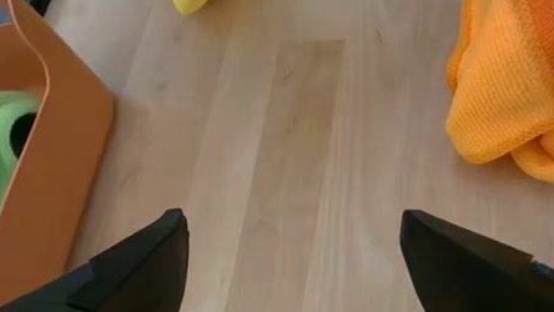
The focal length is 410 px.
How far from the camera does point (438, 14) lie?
270 mm

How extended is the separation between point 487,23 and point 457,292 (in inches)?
5.70

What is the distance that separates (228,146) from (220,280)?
0.303 ft

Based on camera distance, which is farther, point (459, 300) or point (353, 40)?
point (353, 40)

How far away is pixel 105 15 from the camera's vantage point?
1.329 ft

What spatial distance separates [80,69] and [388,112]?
227mm

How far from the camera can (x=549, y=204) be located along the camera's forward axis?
0.675 feet

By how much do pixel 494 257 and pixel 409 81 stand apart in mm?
198

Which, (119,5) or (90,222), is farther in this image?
(119,5)

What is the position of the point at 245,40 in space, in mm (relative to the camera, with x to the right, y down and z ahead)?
(-26, -91, 322)

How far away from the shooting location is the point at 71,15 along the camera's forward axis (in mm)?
428

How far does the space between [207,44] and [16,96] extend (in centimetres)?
14.8

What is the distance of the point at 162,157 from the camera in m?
0.306

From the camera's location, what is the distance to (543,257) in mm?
198

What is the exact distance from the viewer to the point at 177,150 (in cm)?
30.4

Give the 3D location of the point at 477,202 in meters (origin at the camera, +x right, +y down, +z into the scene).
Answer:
(0.106, 0.025, 0.218)

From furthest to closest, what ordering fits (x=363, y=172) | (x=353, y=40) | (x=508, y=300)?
(x=353, y=40)
(x=363, y=172)
(x=508, y=300)

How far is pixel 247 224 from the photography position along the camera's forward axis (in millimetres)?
259

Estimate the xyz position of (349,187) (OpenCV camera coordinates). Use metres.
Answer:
(0.043, 0.019, 0.245)

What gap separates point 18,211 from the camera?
0.800ft

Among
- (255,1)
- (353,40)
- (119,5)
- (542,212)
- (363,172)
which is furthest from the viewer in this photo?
(119,5)

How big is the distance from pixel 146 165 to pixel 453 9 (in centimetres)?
24.2
